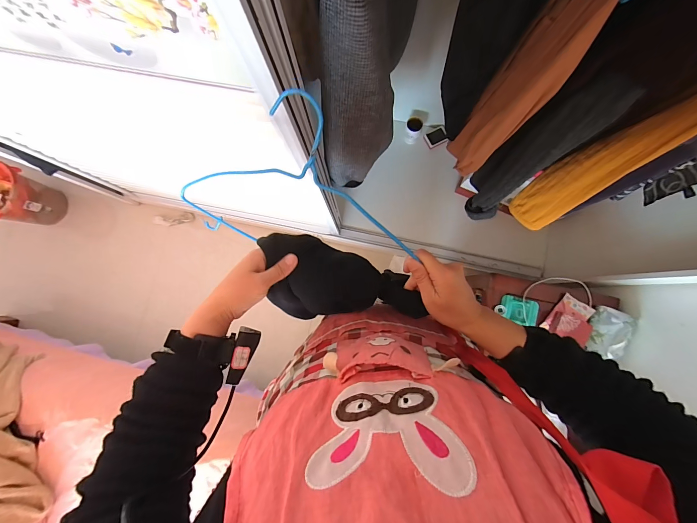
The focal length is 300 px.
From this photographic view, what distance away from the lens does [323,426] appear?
10.25 inches

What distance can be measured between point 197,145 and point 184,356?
1.347 meters

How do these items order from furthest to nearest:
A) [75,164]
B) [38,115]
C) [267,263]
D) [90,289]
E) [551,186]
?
[90,289]
[75,164]
[38,115]
[551,186]
[267,263]

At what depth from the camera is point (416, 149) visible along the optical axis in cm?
135.6

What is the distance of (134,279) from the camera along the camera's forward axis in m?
1.462

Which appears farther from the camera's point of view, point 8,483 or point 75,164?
point 75,164

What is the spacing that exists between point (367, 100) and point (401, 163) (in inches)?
38.91

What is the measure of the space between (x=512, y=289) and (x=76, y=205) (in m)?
2.051

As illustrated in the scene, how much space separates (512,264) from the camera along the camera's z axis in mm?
1307

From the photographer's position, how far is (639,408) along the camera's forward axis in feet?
0.986

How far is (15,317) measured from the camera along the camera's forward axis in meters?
1.564

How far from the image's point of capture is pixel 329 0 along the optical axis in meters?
0.356

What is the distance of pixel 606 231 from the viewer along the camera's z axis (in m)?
1.192

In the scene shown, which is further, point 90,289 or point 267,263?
point 90,289

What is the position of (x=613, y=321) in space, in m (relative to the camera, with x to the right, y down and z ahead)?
(0.754, 0.169, 0.847)

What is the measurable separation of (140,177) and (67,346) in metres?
0.749

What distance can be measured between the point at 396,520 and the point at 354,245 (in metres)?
1.194

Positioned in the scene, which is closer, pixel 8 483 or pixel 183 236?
pixel 8 483

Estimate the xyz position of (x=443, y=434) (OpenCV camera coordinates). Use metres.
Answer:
(0.075, 0.135, 0.233)

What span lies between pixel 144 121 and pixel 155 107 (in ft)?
0.251

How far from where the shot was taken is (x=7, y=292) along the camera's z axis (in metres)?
1.532

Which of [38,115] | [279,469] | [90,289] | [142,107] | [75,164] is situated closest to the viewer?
[279,469]

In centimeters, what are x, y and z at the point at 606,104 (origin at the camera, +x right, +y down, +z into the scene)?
(37.3, -22.8, 43.1)
